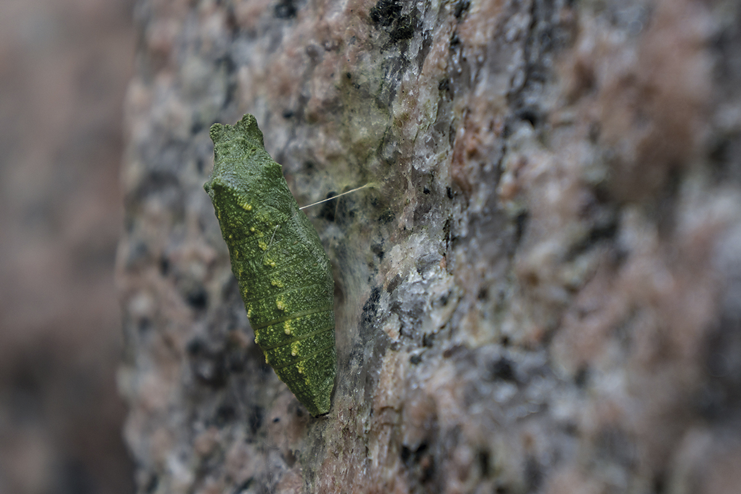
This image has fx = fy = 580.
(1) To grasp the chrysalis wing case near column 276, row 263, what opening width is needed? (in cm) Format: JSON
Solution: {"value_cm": 0.9}
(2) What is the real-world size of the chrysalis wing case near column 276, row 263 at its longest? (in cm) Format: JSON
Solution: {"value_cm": 3.0}
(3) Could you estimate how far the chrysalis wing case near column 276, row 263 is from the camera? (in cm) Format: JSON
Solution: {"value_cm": 5.7}
